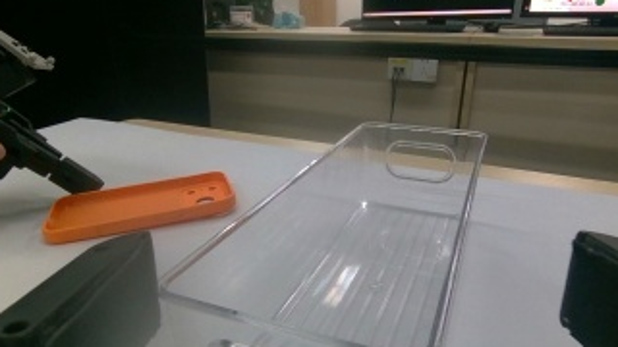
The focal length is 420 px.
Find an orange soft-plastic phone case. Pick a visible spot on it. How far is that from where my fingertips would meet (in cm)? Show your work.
Where the fingertips would meet: pixel (353, 241), depth ~ 11.2 cm
Orange soft-plastic phone case: pixel (109, 213), depth ~ 36.5 cm
Ahead = object depth - fingertip depth = 36.5 - 11.2 = 25.3 cm
Right of the fingertips ~ -19.3 cm
Down from the fingertips ~ -1.0 cm
Total distance = sqrt(ahead**2 + right**2 + down**2) = sqrt(25.3**2 + (-19.3)**2 + (-1.0)**2) = 31.8 cm
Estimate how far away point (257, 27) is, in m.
1.917
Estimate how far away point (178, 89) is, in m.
1.471
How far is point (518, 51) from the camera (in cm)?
100.4
